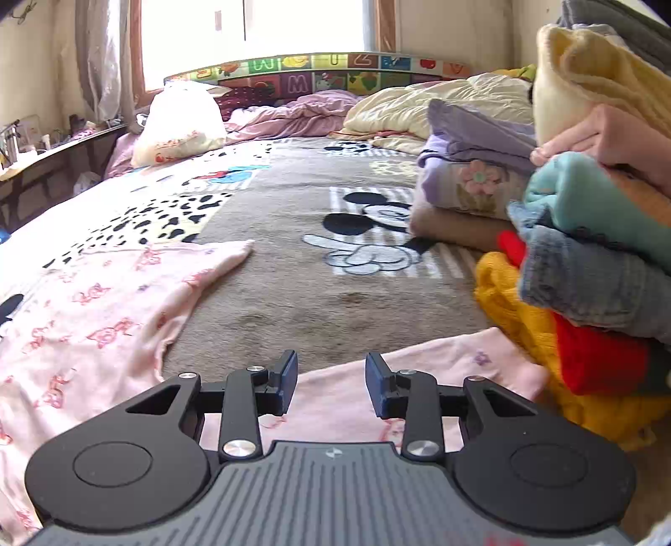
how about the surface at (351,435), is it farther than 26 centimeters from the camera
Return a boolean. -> False
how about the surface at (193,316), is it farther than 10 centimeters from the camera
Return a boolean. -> True
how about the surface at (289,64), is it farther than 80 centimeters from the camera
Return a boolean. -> True
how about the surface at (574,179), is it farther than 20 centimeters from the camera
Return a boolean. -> False
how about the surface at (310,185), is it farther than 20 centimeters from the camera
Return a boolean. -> True
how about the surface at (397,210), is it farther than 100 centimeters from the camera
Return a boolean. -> False
